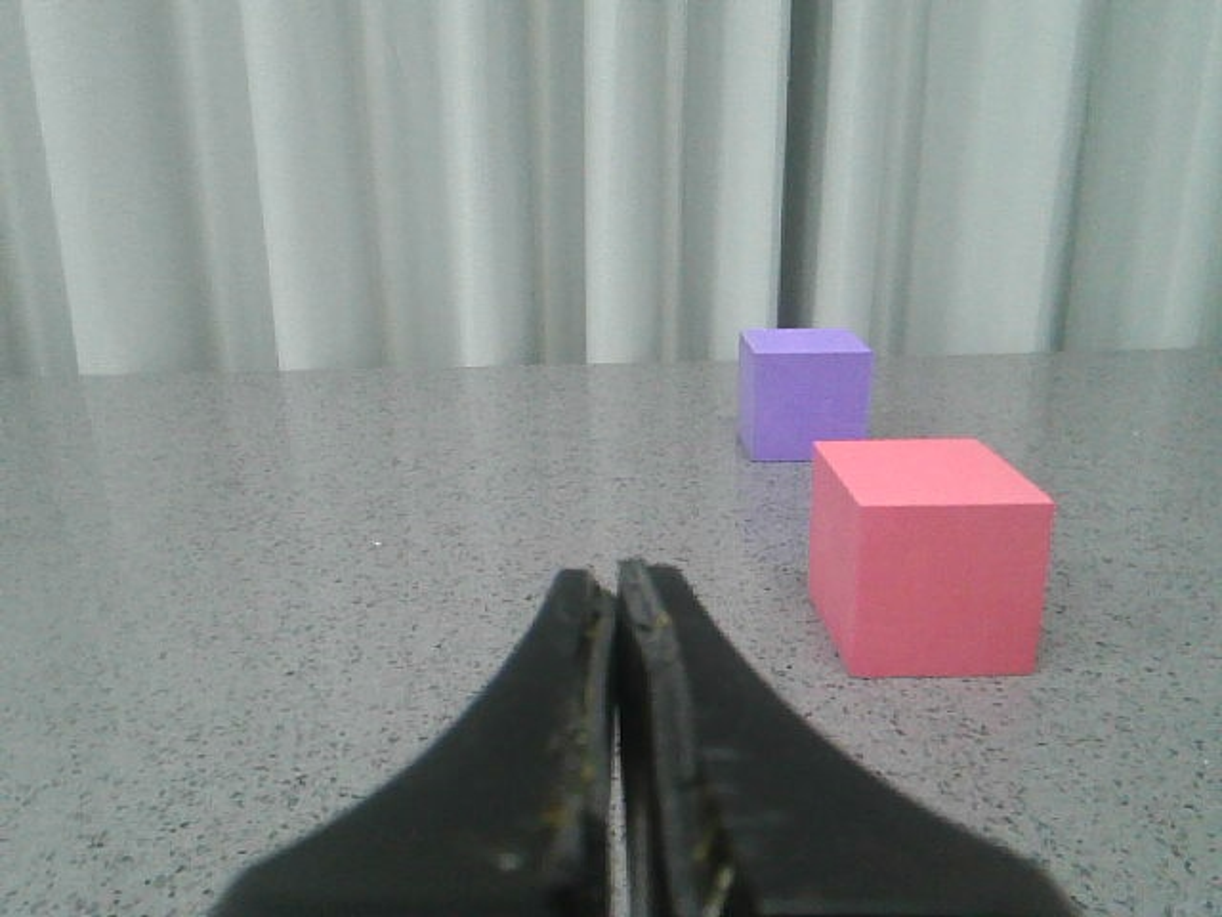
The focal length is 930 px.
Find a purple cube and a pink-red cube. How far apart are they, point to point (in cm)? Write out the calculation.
Purple cube: at (804, 377), depth: about 48.4 cm
Pink-red cube: at (930, 535), depth: about 28.8 cm
Gap across the image: about 5.7 cm
Depth gap = 48.4 - 28.8 = 19.6 cm
Total distance = sqrt(gap across the image^2 + depth gap^2) = sqrt(5.7^2 + 19.6^2) = 20.4 cm
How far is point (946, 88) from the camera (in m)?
0.704
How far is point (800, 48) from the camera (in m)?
0.682
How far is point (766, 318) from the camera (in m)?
0.712
